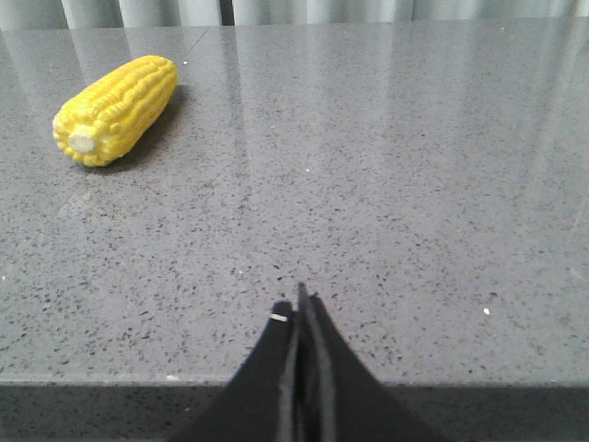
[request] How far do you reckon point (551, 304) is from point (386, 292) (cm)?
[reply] About 7.0 cm, straight-line.
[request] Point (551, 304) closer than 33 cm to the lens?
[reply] yes
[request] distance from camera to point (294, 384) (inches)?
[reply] Close to 3.2 in.
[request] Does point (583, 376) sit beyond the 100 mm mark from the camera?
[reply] yes
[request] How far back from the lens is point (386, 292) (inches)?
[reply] The depth is 8.1 in.
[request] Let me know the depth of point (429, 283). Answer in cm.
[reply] 21.0 cm, roughly.
